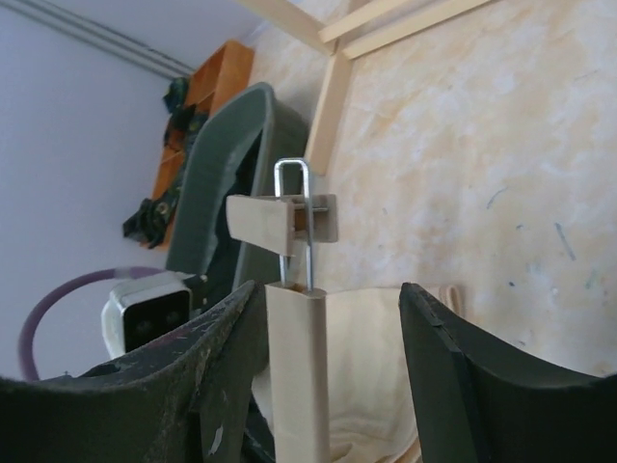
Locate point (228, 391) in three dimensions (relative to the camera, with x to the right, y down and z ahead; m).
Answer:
(-0.019, 0.039, 0.104)

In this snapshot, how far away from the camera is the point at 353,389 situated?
328mm

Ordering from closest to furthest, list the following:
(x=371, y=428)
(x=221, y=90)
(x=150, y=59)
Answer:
(x=371, y=428)
(x=221, y=90)
(x=150, y=59)

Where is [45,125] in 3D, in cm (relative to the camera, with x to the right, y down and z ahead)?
(-46.5, -18.8, 78.0)

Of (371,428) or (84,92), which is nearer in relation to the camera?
(371,428)

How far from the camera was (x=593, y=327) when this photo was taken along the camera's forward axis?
0.197m

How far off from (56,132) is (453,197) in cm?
76.1

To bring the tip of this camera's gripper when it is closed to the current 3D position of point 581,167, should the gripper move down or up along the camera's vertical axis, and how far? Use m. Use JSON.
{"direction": "up", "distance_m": 0.058}

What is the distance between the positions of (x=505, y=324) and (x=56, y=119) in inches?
32.79

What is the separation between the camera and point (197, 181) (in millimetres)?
636

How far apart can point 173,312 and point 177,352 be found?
0.199 m

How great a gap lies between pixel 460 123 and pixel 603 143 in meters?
0.106

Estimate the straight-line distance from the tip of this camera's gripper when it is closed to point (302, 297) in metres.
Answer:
0.019

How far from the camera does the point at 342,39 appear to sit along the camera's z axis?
0.429m

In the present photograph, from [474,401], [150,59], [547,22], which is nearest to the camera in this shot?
[474,401]

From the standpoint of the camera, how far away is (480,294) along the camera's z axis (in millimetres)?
255

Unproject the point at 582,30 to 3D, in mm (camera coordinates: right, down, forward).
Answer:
(167, -123, 238)

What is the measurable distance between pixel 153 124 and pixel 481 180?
0.764 meters

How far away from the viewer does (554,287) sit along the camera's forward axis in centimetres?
21.7

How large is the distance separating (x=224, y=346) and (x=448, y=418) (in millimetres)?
53

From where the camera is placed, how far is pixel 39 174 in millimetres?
774

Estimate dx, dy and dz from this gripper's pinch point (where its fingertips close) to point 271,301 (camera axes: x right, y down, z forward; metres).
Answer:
(-0.024, 0.007, 0.024)

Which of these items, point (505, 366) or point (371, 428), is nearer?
point (505, 366)

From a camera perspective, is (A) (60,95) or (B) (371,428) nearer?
(B) (371,428)

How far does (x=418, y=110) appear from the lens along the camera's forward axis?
0.343 meters

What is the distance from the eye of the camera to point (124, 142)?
2.786 ft

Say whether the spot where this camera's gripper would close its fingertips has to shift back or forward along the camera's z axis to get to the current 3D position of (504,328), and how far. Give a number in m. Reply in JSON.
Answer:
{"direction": "forward", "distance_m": 0.087}
